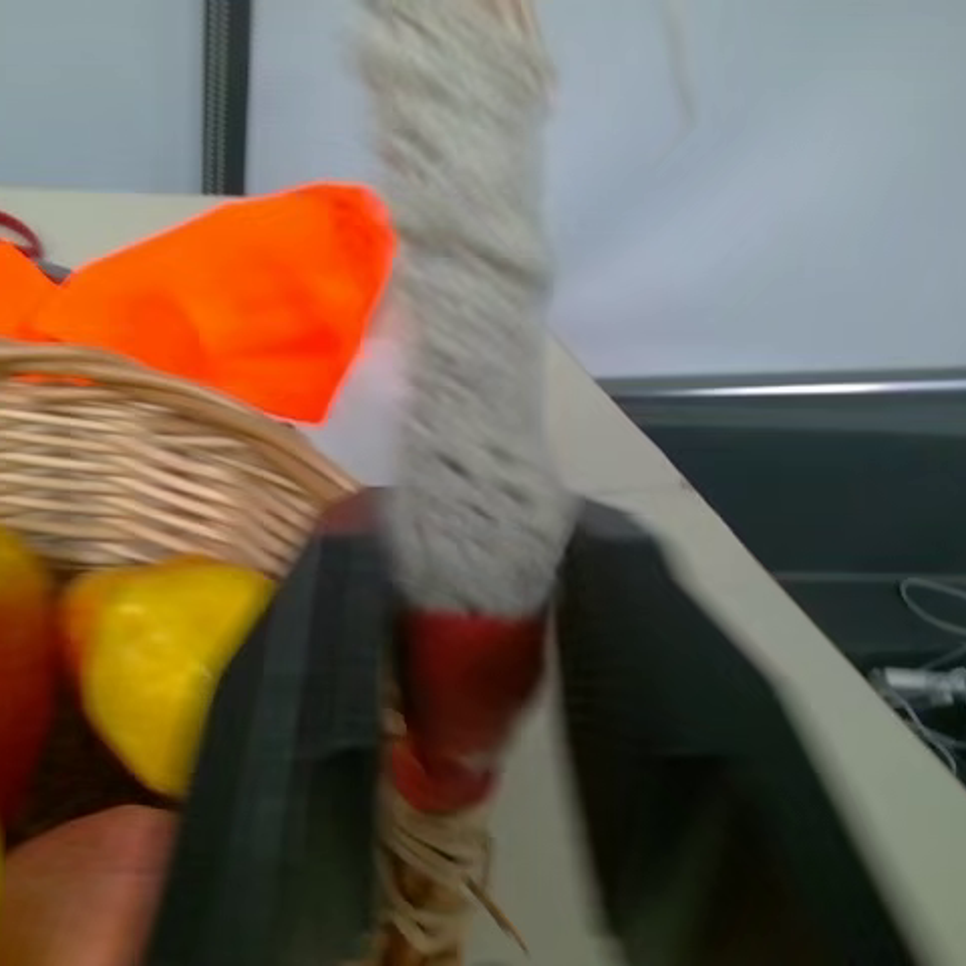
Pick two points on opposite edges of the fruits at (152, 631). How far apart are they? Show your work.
Physical span ≈ 4.4 cm
Endpoints: (103, 742), (184, 560)
Span in the image = √((184 - 103)² + (742 - 560)²) = 199 px
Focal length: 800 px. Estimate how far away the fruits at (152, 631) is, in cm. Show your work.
Depth = focal length · physical span / span in the image = 800 · 4.4 / 199 = 17.7 cm
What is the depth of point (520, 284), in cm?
6.9
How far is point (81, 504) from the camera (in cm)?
21.3
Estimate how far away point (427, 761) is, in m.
0.09
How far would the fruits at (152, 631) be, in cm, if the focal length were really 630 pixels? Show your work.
Depth = focal length · physical span / span in the image = 630 · 4.4 / 199 = 13.9 cm
